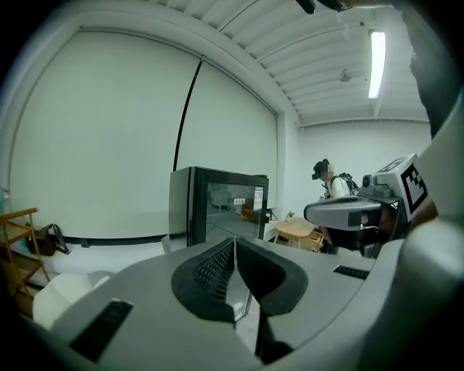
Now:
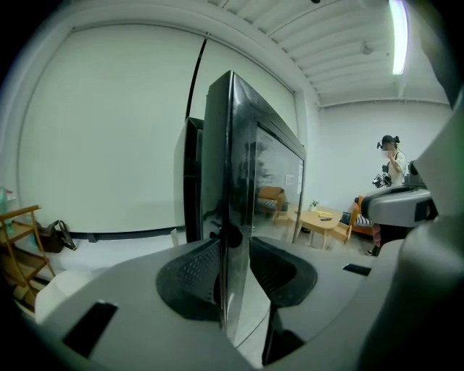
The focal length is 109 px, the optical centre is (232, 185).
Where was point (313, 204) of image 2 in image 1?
[289, 215]
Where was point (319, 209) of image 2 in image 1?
[295, 219]
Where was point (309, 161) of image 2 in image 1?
[286, 175]
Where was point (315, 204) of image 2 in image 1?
[291, 215]
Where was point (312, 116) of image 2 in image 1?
[292, 135]
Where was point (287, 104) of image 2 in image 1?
[269, 125]
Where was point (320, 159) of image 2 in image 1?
[297, 173]
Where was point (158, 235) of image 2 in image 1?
[148, 243]
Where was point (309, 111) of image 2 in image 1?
[289, 130]
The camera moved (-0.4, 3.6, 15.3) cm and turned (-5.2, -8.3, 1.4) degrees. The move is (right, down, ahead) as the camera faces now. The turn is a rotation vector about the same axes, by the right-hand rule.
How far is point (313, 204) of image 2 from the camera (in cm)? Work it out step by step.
Match in image 1: (289, 215)
Lens distortion: too large to triangulate
Depth ≈ 138.1 cm
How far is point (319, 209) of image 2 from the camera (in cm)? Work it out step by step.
Match in image 1: (295, 219)
Lens distortion: too large to triangulate
Depth ≈ 145.5 cm
